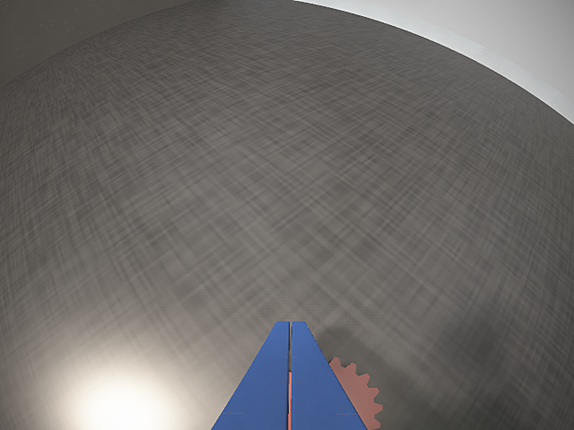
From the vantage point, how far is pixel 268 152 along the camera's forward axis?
0.743 ft

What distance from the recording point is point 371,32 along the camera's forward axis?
1.532 ft

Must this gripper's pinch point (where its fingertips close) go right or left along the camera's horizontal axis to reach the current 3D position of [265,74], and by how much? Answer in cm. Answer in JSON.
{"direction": "left", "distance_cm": 2.8}

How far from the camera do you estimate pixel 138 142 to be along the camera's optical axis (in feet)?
0.78

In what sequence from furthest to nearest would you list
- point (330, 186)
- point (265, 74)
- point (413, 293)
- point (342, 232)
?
point (265, 74)
point (330, 186)
point (342, 232)
point (413, 293)

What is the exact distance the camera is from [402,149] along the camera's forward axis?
234 millimetres

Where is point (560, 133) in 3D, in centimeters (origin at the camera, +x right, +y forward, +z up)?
(43.9, 29.3, 13.1)

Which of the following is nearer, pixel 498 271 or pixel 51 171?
pixel 498 271

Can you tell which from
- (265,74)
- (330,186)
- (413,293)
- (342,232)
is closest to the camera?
(413,293)

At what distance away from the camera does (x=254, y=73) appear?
32.1 centimetres

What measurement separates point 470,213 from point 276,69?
279 millimetres

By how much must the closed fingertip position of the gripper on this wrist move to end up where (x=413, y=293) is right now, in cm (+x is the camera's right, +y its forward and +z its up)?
(7.4, 4.2, 0.1)

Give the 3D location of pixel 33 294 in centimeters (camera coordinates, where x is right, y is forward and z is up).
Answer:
(-18.3, 14.2, -5.7)

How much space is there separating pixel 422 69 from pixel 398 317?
38.2 cm

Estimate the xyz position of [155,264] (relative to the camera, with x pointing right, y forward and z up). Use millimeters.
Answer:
(-82, 163, -31)

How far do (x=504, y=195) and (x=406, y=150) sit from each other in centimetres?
10.2

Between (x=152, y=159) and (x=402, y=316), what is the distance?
22.4cm

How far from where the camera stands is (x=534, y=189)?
0.21 m

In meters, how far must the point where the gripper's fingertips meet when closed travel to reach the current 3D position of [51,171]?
0.28

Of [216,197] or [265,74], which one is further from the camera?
[265,74]

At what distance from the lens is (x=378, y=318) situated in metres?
0.14

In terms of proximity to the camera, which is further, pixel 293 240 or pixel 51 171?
pixel 51 171

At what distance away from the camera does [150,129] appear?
0.825 ft

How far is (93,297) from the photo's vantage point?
0.15 m

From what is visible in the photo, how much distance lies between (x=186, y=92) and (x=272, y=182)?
0.18m

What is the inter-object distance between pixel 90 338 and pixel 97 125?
0.791ft
